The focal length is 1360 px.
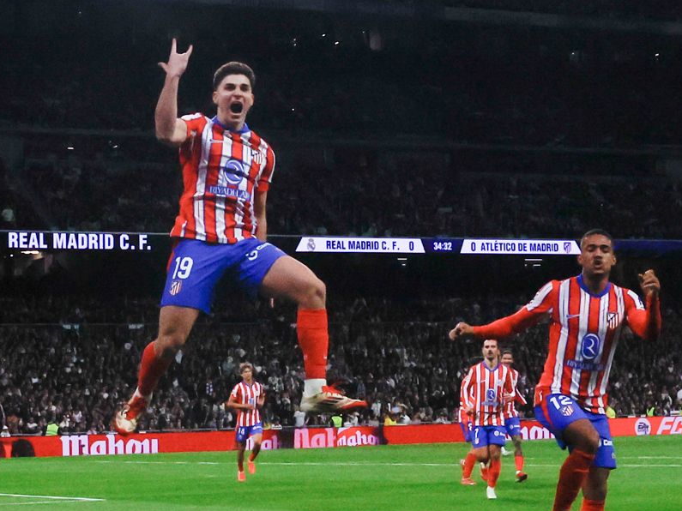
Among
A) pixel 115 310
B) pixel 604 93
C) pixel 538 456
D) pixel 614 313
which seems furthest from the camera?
pixel 604 93

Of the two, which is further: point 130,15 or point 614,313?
point 130,15

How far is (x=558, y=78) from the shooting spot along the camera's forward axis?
190 feet

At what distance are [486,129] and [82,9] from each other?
17.0 metres

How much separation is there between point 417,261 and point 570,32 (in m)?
11.1

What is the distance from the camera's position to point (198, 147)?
8.92 m

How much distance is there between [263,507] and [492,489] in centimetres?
344

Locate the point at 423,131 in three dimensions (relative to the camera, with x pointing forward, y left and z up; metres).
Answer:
(55.72, -3.34, 5.03)

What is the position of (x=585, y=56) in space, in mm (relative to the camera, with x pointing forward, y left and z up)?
(57399, -10180, 8305)

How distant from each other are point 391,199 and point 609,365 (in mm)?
41740

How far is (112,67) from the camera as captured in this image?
172ft

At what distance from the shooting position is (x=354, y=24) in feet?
177

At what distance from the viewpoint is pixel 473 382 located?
21.9 meters

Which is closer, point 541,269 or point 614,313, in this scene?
point 614,313

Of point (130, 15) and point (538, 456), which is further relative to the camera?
point (130, 15)

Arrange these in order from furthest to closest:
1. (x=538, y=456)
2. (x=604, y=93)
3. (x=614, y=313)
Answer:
(x=604, y=93), (x=538, y=456), (x=614, y=313)

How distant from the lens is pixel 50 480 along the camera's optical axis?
28.2 m

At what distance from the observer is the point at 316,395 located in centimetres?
850

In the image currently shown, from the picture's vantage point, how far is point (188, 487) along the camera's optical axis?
25024 millimetres

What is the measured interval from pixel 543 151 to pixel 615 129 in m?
3.18

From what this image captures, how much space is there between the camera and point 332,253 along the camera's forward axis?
49.1 m

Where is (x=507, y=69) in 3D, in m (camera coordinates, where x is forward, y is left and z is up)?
(56.82, -6.87, 7.71)

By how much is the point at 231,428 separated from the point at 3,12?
1797 cm
